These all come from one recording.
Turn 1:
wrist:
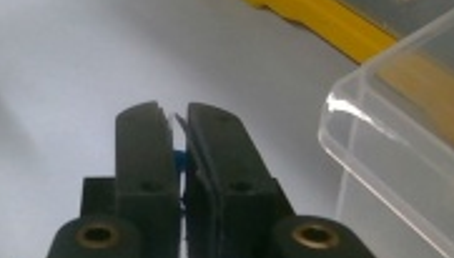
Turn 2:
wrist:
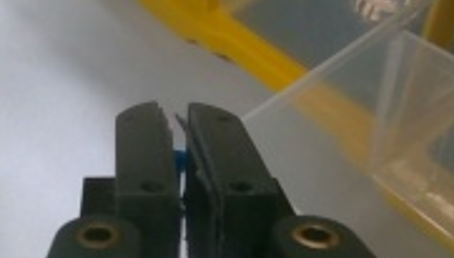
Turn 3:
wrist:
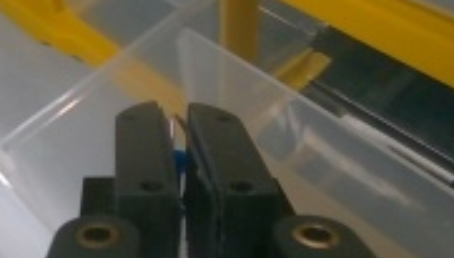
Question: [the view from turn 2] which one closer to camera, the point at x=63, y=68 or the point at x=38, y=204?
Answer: The point at x=38, y=204, I think.

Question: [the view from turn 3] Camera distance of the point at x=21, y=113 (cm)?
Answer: 26.9cm, roughly.

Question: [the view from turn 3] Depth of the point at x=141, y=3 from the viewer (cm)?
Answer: It's roughly 22.7cm from the lens.

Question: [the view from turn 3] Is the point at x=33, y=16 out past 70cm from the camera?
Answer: Nope.

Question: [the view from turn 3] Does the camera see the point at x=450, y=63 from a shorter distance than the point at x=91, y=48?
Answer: Yep.

